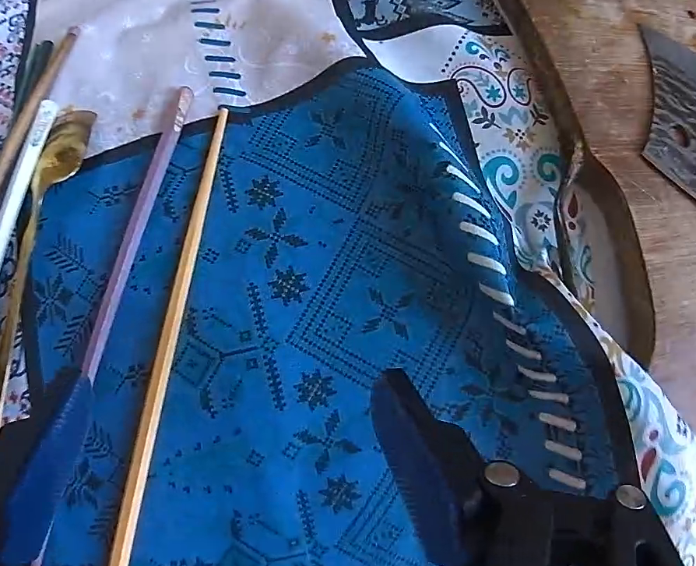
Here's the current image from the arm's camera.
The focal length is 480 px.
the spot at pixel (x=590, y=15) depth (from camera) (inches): 7.3
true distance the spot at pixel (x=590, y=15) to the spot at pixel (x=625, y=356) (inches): 6.3
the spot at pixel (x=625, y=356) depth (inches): 5.2
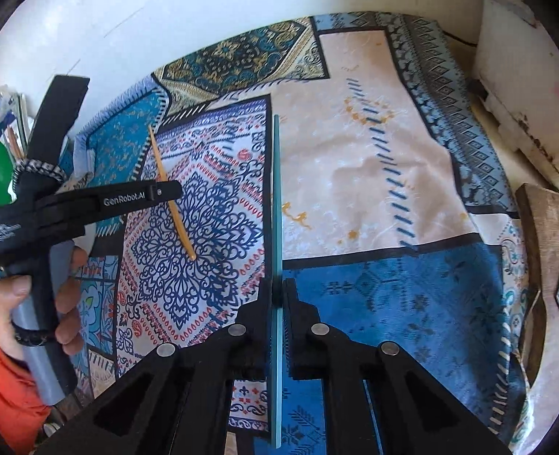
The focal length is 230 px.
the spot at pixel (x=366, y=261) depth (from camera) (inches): 5.8
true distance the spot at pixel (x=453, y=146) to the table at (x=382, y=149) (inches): 3.2
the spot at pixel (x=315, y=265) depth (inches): 6.1
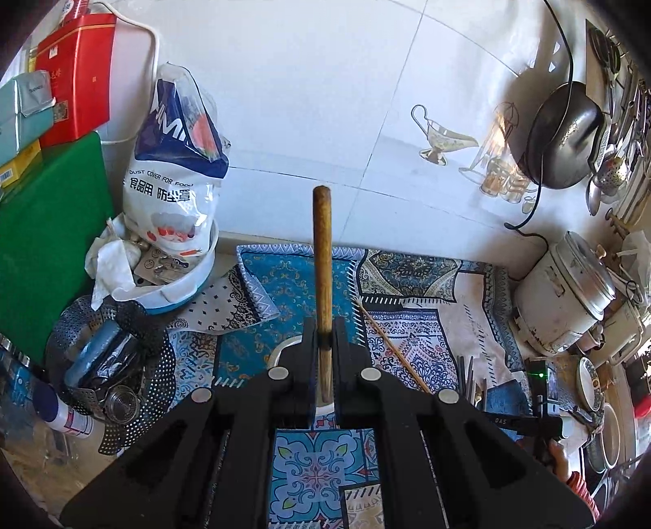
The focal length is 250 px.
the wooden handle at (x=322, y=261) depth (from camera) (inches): 3.7
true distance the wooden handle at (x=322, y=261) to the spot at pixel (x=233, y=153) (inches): 12.0
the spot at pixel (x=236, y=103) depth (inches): 10.5
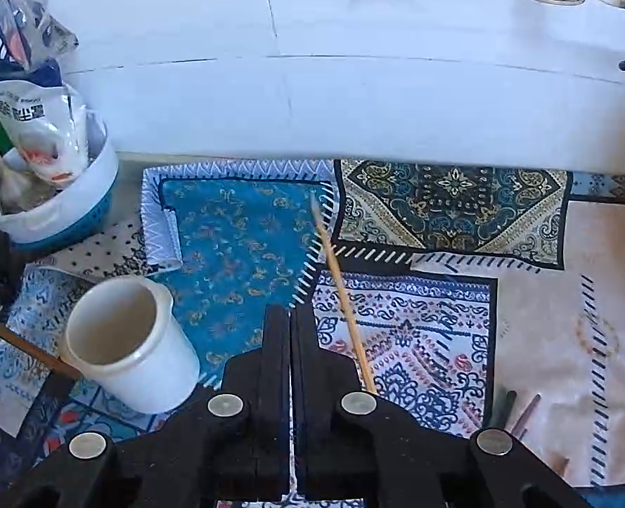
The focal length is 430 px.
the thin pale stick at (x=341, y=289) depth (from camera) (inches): 15.8
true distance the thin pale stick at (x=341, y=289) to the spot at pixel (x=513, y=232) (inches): 7.5
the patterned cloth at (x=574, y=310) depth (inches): 13.8
